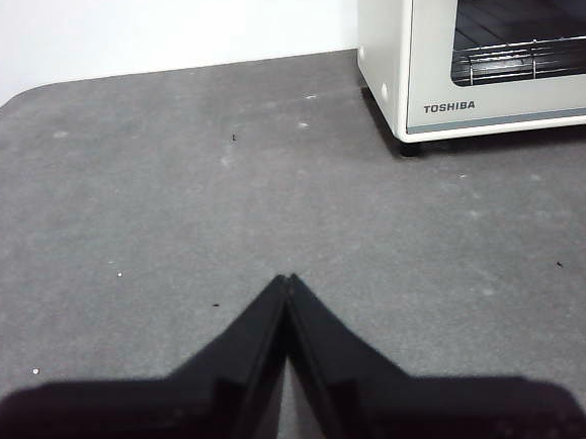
Question: how far ahead of the gripper tips is the oven along its axis
Give it in cm. Just the number.
Answer: 26.4

Question: how far should the hand go to the side and up or down to be in front of the oven
Give it in cm. Just the number. Positive means right and down.
Answer: 16.6, -4.8

